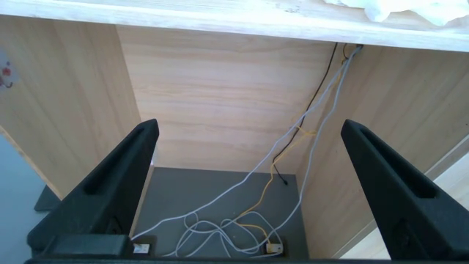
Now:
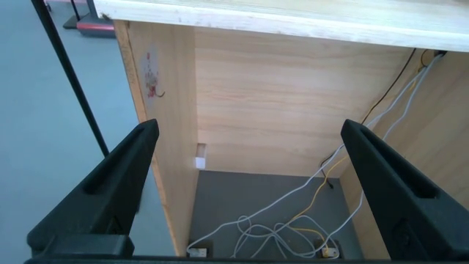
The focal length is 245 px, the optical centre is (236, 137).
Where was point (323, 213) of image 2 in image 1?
[273, 209]
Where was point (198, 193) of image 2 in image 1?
[150, 188]
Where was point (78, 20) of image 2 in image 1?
hidden
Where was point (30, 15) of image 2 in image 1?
hidden
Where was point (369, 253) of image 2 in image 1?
[313, 248]
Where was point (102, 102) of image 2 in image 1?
hidden
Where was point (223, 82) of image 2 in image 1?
[156, 77]
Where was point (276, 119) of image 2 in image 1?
[217, 114]
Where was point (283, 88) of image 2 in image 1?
[217, 82]
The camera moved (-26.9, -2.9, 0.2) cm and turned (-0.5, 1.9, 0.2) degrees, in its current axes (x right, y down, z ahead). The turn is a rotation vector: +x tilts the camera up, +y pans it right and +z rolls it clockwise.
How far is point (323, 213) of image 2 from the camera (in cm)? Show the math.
Same point in image 1: (273, 209)
Lens distortion: small
Corrected for the turn = (273, 209) rotated by (0.5, -1.9, -0.2) degrees = (265, 206)
Shift in x = 265 - 323 = -58 px
Pixels from centre = 265 - 236 = 29 px
Depth = (focal length * move right - pixels from centre * move ahead) / shift = (245 * (-26.9) - 29 * 0.2) / (-58) = (-6590.5 - 5.8) / (-58) = -6596.3 / (-58) = 113.7 cm
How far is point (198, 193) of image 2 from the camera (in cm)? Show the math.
Same point in image 1: (150, 188)
Lens distortion: small
Corrected for the turn = (150, 188) rotated by (0.5, -1.9, -0.2) degrees = (141, 187)
Shift in x = 141 - 198 = -57 px
Pixels from centre = 141 - 236 = -95 px
Depth = (focal length * move right - pixels from centre * move ahead) / shift = (245 * (-26.9) - (-95) * 0.2) / (-57) = (-6590.5 - (-19)) / (-57) = -6571.5 / (-57) = 115.3 cm
